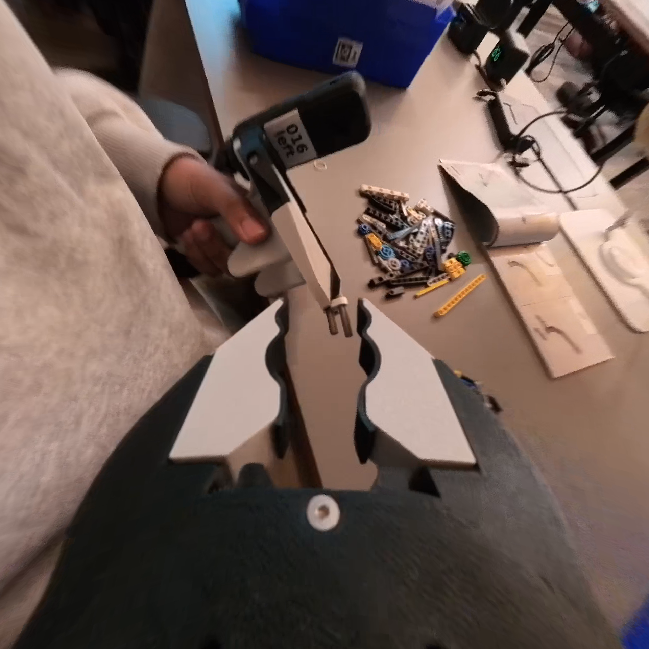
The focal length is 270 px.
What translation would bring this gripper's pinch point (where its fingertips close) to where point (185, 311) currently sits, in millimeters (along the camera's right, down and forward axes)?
(-101, 5, 45)

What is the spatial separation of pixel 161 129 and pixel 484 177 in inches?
18.25

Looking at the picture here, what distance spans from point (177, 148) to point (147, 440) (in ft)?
0.716

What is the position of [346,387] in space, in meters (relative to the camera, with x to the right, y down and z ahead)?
(0.021, 0.059, 0.258)

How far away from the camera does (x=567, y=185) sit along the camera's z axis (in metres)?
0.524

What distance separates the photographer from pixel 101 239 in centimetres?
15.8

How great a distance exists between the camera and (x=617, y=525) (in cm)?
28.1

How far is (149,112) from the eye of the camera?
327 mm

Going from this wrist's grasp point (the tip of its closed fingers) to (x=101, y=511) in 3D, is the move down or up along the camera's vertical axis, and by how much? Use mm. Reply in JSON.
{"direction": "down", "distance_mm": 51}

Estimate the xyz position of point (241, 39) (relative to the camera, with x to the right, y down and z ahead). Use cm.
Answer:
(-12.1, -41.8, 39.9)

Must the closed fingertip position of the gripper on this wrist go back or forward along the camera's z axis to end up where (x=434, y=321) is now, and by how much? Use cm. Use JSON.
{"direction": "forward", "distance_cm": 16.3}

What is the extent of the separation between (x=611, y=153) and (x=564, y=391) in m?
2.023

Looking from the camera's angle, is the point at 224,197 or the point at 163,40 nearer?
the point at 224,197

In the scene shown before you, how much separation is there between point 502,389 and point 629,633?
21.8 cm

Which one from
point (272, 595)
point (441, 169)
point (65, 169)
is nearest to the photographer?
point (272, 595)

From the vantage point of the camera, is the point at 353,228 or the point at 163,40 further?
the point at 163,40

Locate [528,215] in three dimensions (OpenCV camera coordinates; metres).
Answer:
(0.285, -0.152, 0.382)

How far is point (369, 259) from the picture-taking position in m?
0.323

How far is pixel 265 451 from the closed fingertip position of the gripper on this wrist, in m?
0.096

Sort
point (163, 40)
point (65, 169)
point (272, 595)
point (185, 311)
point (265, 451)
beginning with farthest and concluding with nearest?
point (163, 40) → point (185, 311) → point (65, 169) → point (265, 451) → point (272, 595)

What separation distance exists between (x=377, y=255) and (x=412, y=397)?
268 millimetres

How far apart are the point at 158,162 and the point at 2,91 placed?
7.7cm

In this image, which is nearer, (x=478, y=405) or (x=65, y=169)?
(x=478, y=405)

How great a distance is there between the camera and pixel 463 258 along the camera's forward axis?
1.170 feet

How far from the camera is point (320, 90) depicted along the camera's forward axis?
0.199 metres

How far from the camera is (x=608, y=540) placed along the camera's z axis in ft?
0.890

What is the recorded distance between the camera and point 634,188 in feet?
6.896
